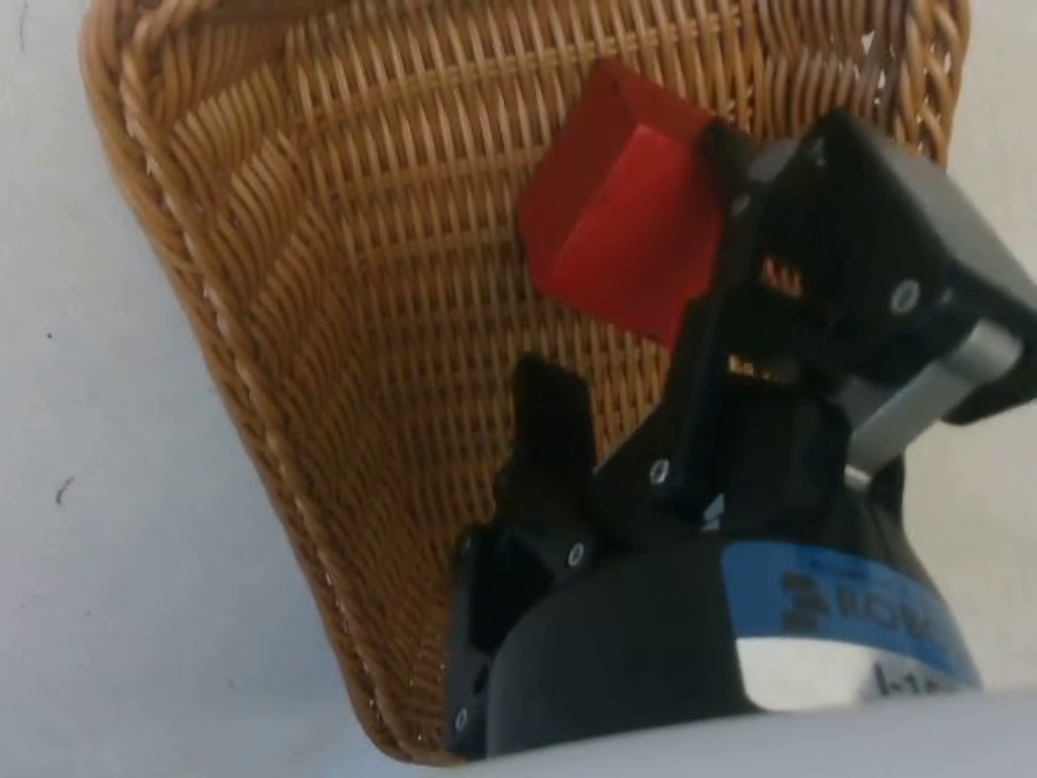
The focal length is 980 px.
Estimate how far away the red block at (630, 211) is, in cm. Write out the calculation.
Real size ≈ 6.1 cm
Endpoints: (575, 309), (691, 105)
Size in pixels = √((691 − 575)² + (309 − 105)²) = 235 px
Depth = focal length × real size / size in pixels = 980 × 6.1 / 235 = 25.4 cm
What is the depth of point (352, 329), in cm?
31.2
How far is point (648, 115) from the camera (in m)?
0.238
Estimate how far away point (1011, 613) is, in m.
0.434
